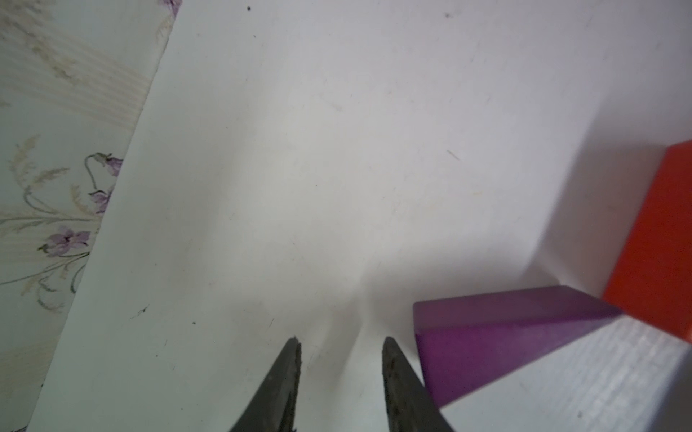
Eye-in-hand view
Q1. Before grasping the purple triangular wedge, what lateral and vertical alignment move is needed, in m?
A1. 0.040 metres right, then 0.016 metres up.

